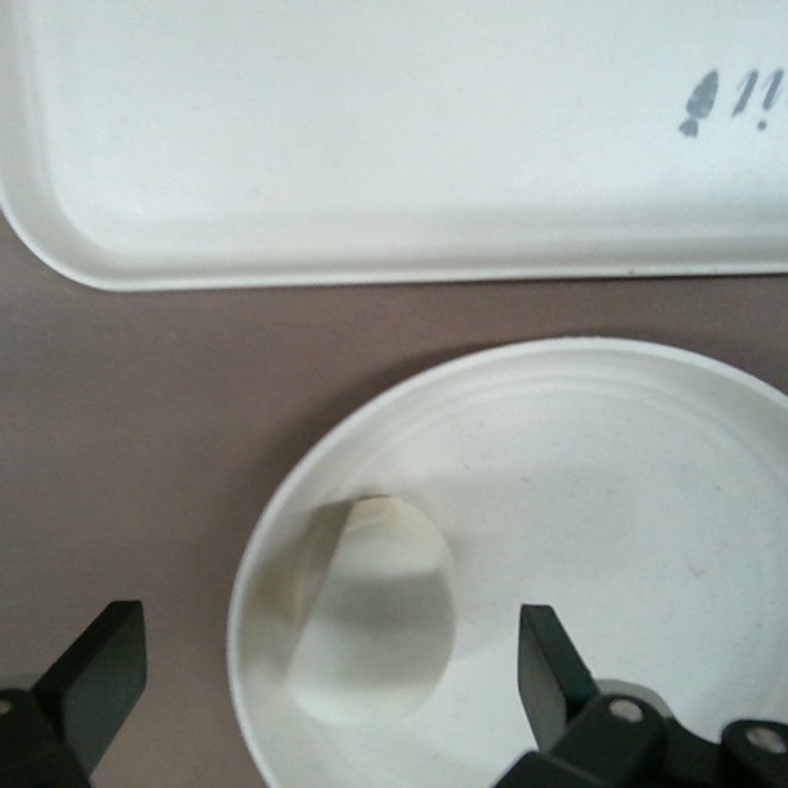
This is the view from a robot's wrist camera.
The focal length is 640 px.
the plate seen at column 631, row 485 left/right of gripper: right
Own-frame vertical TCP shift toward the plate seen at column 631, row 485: up
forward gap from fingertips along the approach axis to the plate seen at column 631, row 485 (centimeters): 3.7
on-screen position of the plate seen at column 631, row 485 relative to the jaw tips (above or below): above
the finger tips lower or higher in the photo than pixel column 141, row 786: higher
